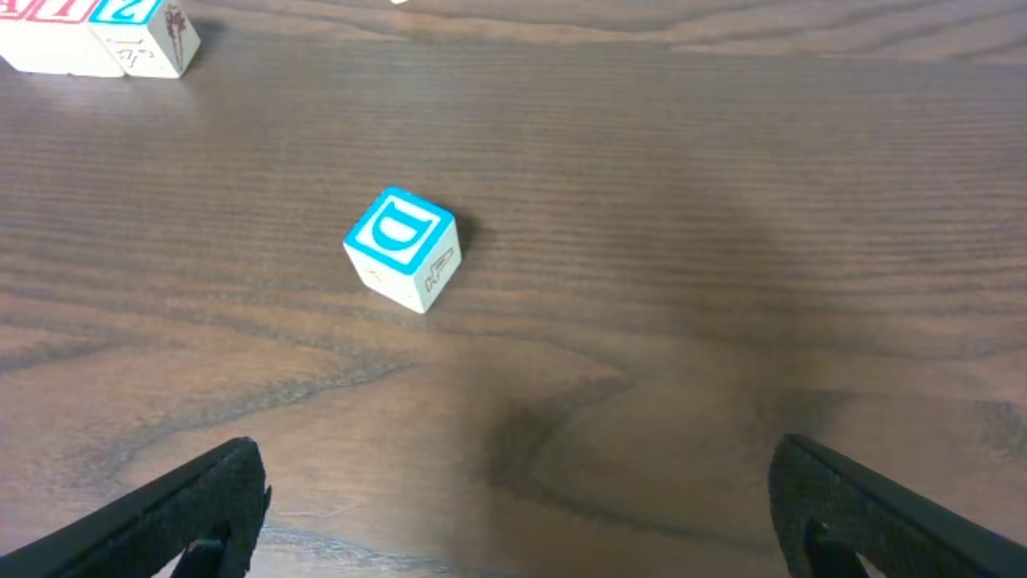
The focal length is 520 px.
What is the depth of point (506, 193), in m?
0.224
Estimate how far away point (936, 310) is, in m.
0.194
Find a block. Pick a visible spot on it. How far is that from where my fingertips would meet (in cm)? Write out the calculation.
Where the fingertips would meet: at (507, 478), depth ≈ 9.5 cm
Block: at (401, 246), depth ≈ 17.6 cm
Ahead = object depth − fingertip depth = 17.6 − 9.5 = 8.1 cm
Right of the fingertips ≈ -3.6 cm
Down from the fingertips ≈ -4.9 cm
Total distance = √(ahead² + right² + down²) = √(8.1² + (-3.6)² + (-4.9)²) = 10.1 cm
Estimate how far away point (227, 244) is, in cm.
21.3
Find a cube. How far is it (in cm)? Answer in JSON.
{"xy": [52, 45], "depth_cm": 25.0}
